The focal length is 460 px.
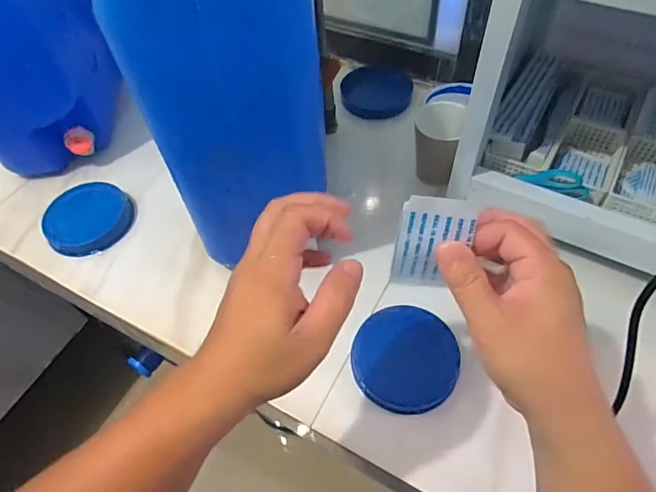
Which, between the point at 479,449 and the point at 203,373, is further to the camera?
the point at 479,449

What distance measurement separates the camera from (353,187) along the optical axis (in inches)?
29.14

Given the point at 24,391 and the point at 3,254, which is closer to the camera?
the point at 3,254

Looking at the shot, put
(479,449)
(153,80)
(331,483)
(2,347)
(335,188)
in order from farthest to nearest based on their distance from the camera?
(331,483) → (2,347) → (335,188) → (479,449) → (153,80)

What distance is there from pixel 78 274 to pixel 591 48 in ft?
2.70

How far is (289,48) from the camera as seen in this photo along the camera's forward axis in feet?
1.20

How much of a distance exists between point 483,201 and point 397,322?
0.20 meters

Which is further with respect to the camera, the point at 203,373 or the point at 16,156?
the point at 16,156

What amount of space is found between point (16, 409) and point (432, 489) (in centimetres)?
103.3

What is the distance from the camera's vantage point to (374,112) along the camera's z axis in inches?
30.45

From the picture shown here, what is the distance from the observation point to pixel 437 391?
500 millimetres

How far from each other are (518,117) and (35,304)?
3.594 ft

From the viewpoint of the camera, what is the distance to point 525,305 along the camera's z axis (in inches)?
10.88

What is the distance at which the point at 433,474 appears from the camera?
46.9cm

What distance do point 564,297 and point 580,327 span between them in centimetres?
2.1

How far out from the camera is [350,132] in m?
0.77

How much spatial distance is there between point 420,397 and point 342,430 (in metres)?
0.09

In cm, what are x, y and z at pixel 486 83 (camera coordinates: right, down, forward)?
(16.5, -17.0, 47.7)

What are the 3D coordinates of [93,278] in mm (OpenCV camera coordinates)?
(-324, 45, 632)

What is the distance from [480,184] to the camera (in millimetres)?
576

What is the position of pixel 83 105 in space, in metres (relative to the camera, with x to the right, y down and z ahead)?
(-0.373, -0.215, 0.698)

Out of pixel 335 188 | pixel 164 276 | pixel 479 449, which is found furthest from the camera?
pixel 335 188

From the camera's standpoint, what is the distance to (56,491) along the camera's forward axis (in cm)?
25.9
